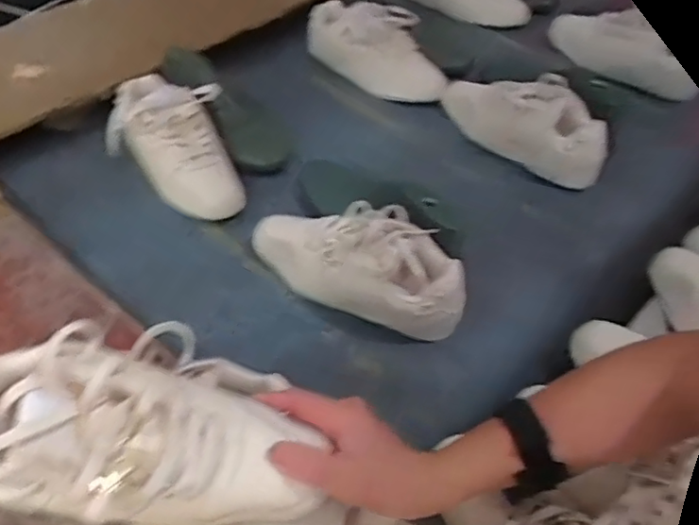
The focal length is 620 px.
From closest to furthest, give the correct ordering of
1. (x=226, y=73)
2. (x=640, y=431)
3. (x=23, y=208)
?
1. (x=640, y=431)
2. (x=23, y=208)
3. (x=226, y=73)

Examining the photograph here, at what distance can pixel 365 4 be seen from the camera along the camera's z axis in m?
1.08

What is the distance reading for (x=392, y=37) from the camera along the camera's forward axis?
1037 mm

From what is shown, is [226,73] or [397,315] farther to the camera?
[226,73]

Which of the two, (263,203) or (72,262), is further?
(263,203)

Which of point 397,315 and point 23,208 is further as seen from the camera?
point 23,208

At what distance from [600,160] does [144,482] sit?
2.431 feet

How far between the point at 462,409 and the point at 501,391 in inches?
1.85

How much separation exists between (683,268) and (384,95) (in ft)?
1.88

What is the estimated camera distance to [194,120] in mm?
827

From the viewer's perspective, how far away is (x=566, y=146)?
0.85 metres

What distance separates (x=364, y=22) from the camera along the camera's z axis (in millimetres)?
1039

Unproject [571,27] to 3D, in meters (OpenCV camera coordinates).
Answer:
(0.399, -0.421, 1.106)

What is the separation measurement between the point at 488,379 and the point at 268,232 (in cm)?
30.8

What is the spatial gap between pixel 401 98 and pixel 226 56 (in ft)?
0.97

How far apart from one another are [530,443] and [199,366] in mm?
268

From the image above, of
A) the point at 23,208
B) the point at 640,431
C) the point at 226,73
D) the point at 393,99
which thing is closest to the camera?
the point at 640,431

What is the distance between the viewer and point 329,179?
90.7cm

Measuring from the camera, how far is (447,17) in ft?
3.97

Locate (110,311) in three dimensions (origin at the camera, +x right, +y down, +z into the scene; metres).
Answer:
(-0.253, 0.052, 0.654)

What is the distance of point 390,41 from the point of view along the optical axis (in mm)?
1036

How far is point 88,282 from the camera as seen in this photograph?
0.69 m

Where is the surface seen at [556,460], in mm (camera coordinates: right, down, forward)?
(143, 137, 427)
